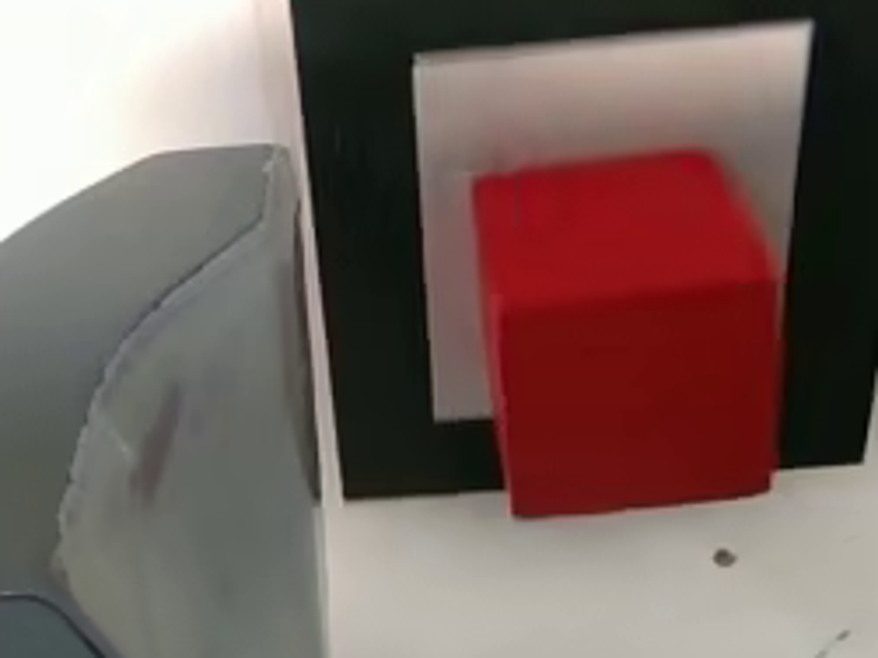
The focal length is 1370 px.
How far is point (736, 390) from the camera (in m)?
0.20
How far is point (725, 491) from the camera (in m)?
0.21
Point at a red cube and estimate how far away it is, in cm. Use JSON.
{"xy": [627, 323], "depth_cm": 19.3}
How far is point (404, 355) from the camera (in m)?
0.24
